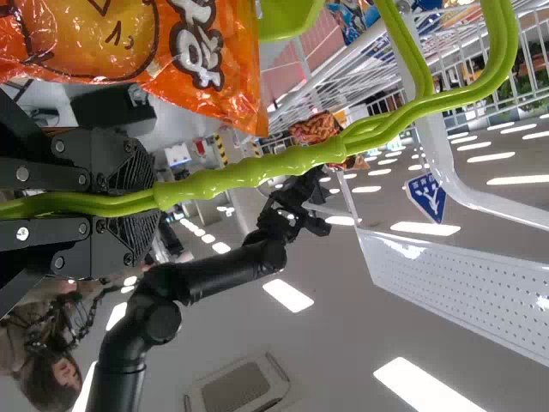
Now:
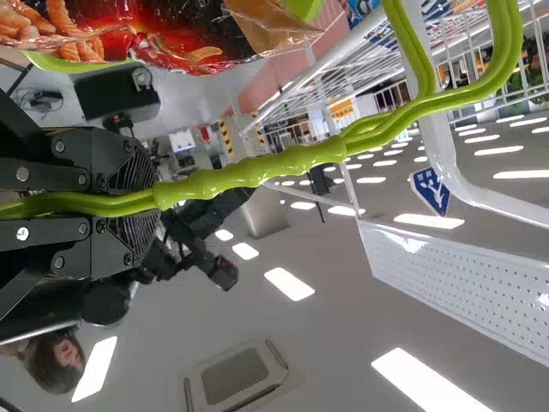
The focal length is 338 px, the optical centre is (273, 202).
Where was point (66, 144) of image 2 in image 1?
on the gripper
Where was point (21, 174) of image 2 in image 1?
on the gripper
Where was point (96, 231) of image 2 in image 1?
on the gripper
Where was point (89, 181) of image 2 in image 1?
on the gripper
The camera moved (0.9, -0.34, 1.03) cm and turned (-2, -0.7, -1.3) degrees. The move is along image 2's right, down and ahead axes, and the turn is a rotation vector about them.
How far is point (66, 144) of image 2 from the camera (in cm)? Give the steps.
Same point in image 1: it moves with the camera, so can't triangulate
Depth by eye ≈ 13.8 cm
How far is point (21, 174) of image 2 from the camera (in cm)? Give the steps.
Same point in image 1: it moves with the camera, so can't triangulate
Depth by eye ≈ 11.9 cm
